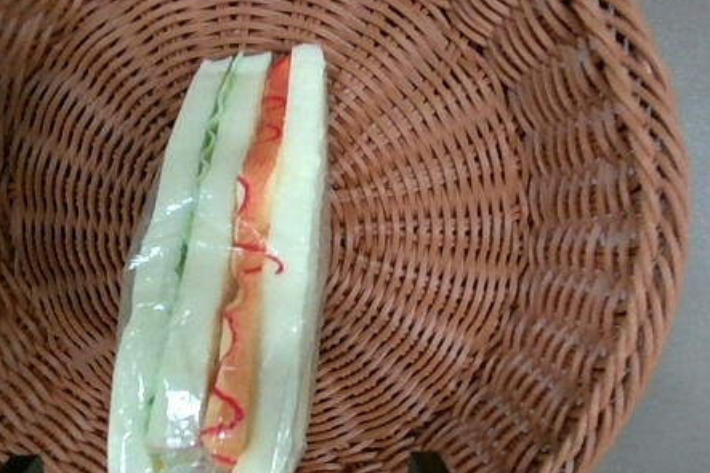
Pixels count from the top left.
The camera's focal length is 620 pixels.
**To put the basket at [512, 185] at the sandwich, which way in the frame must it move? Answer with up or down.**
down

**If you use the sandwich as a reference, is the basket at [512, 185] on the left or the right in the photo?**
right

